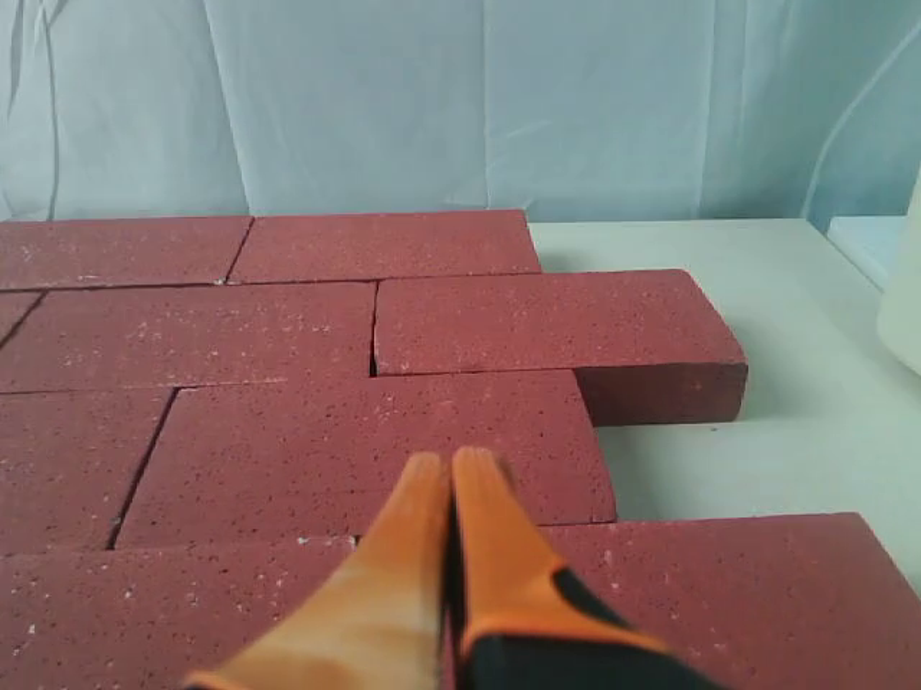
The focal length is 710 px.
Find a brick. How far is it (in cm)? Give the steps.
Position in the image: (654, 355)
Edges: (376, 357), (737, 343)
Size in the image = √((737 − 376)² + (357 − 343)²) = 361 px
Actual size ≈ 23.0 cm
Depth = focal length × actual size / size in the image = 710 × 23.0 / 361 = 45.2 cm
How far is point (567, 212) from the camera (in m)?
0.726
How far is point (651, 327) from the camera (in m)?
0.471
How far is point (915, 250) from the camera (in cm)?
47.0
